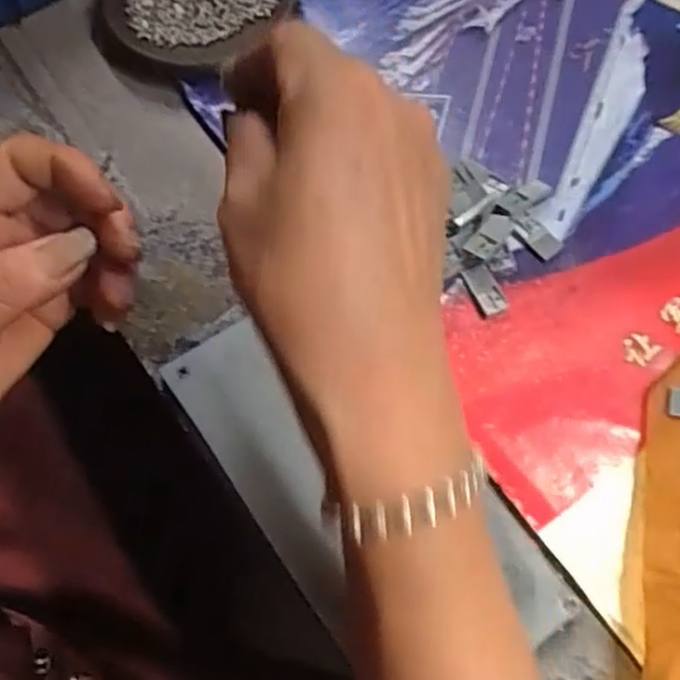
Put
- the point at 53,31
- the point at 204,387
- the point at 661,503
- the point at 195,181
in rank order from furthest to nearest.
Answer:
the point at 53,31
the point at 195,181
the point at 204,387
the point at 661,503

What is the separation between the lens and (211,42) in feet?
1.41

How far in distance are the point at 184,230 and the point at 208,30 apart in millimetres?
132

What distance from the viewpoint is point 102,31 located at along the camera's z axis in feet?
1.45

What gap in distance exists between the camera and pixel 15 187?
261 mm

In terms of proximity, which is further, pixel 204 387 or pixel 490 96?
pixel 490 96

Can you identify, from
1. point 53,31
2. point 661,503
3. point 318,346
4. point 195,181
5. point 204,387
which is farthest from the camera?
point 53,31

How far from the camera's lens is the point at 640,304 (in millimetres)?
361

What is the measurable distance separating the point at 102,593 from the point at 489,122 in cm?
35.4

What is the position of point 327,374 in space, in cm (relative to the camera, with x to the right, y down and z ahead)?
(-0.3, 0.9, 18.9)

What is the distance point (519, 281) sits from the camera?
14.56 inches

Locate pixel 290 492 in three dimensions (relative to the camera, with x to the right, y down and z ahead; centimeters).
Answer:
(-2.2, 6.7, 32.3)

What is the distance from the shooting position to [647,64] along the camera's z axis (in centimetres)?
41.7

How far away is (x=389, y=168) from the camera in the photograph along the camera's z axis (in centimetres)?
20.3

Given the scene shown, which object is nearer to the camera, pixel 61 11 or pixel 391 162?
pixel 391 162

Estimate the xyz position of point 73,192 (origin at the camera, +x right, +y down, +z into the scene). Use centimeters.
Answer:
(-9.4, -5.2, 26.0)

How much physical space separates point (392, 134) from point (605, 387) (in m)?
0.20

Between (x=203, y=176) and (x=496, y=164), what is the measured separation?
0.16 metres

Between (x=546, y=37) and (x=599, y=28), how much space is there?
1.17 inches

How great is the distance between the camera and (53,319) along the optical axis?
0.31 metres

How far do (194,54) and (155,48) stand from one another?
2.8 cm

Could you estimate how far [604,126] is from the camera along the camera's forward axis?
1.323 feet

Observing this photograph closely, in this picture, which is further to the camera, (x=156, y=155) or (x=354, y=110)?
(x=156, y=155)
